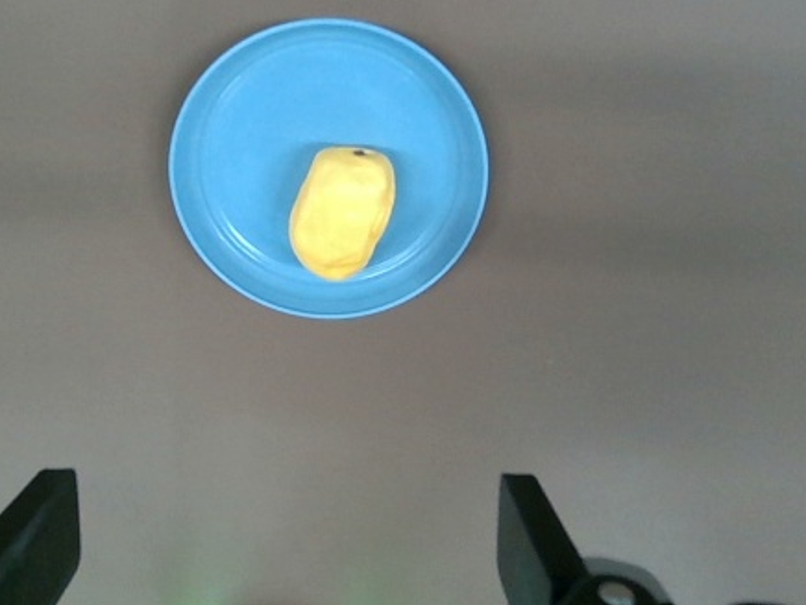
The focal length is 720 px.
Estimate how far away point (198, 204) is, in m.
0.463
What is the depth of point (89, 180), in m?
0.471
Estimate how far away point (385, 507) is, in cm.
58.6
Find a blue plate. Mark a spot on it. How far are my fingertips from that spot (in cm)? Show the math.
Where the fingertips would meet: at (295, 489), depth ≈ 16.4 cm
Blue plate: at (311, 86), depth ≈ 43.6 cm
Ahead = object depth - fingertip depth = 43.6 - 16.4 = 27.2 cm
Right of the fingertips ≈ -0.8 cm
Down from the fingertips ≈ -14.6 cm
Straight-line distance = sqrt(ahead^2 + right^2 + down^2) = sqrt(27.2^2 + (-0.8)^2 + (-14.6)^2) = 30.9 cm
